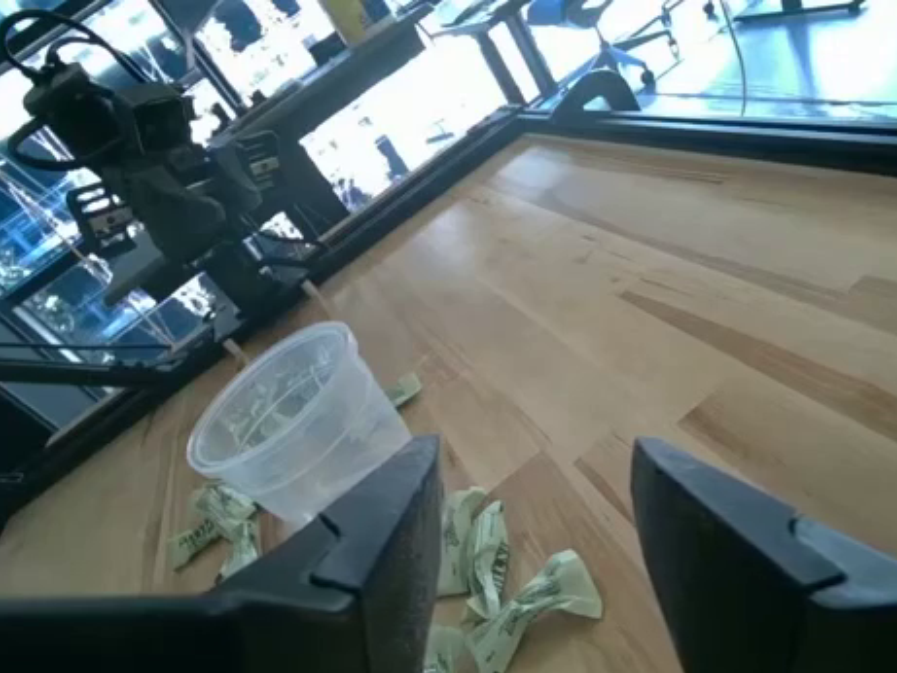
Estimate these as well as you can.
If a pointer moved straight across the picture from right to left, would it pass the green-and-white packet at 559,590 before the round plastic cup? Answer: yes
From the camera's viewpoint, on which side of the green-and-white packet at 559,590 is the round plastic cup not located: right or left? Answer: right
